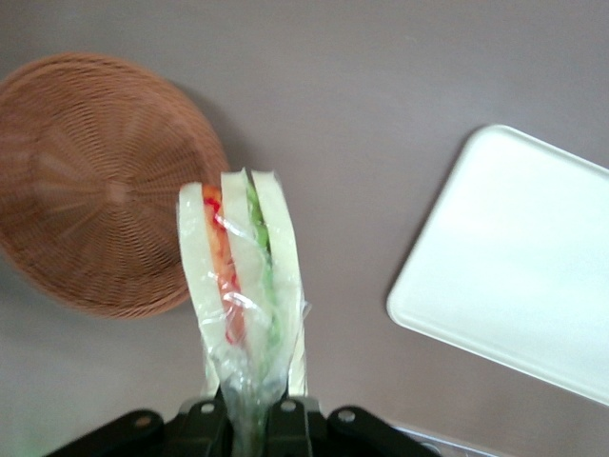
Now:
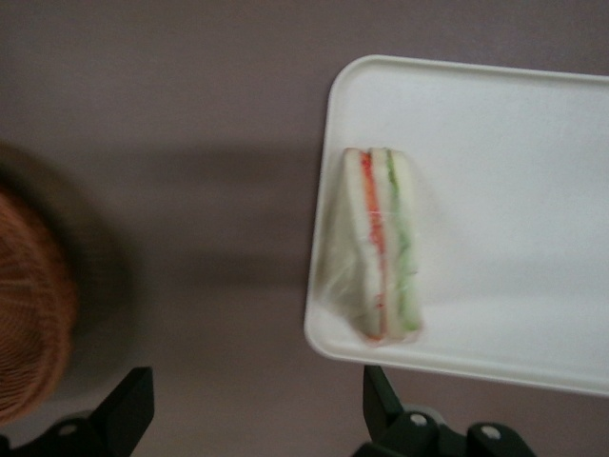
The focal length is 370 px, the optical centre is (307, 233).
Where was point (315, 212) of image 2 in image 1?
[424, 218]
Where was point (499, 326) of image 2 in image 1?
[519, 330]
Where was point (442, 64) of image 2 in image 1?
[545, 144]
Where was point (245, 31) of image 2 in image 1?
[424, 81]
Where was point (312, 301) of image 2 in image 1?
[399, 281]
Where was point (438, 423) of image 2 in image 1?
on the gripper
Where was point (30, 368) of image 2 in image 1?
[161, 280]
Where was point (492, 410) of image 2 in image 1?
[493, 391]
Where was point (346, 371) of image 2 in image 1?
[401, 340]
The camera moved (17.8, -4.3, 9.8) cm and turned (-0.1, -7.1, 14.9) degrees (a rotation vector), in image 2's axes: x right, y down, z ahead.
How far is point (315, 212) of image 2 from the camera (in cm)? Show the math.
Match in image 1: (424, 218)
Lens distortion: small
With the camera's turn undone = (424, 218) rotated by (0.1, 7.1, -14.9) degrees = (468, 180)
Disparity in x = 468 - 315 = 153 px
Pixels from centre = 468 - 307 = 161 px
Depth = (focal length * move right - pixels from centre * move ahead) / disparity = (370 * 17.8 - 161 * 9.8) / 153 = (6586 - 1577.8) / 153 = 5008.2 / 153 = 32.7 cm
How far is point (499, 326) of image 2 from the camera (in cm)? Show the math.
Match in image 1: (519, 330)
Lens distortion: small
With the camera's turn undone = (519, 330) rotated by (0.1, 7.1, -14.9) degrees = (605, 269)
Disparity in x = 605 - 499 = 106 px
Pixels from centre = 605 - 307 = 298 px
Depth = (focal length * move right - pixels from centre * move ahead) / disparity = (370 * 17.8 - 298 * 9.8) / 106 = (6586 - 2920.4) / 106 = 3665.6 / 106 = 34.6 cm
